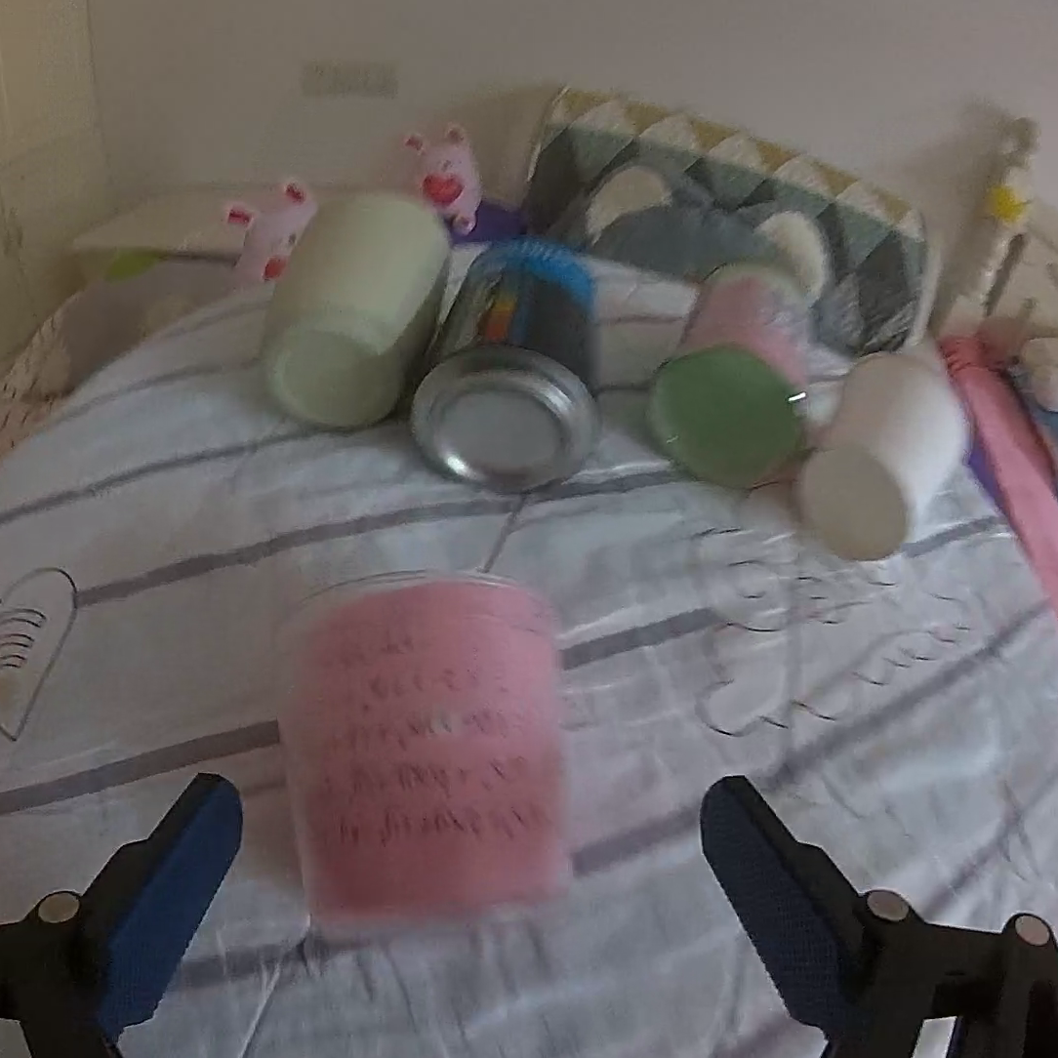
Input: Which would the camera see as farther away: the pink cup seen at 422,696 or the white paper cup seen at 894,440?
Output: The white paper cup is further away.
Input: What would you say the width of the pink cup seen at 422,696 is?
Output: It measures about 5.9 centimetres.
Input: Estimate the distance that separates the white paper cup seen at 894,440 and the pink cup seen at 422,696.
Output: About 20.9 centimetres.
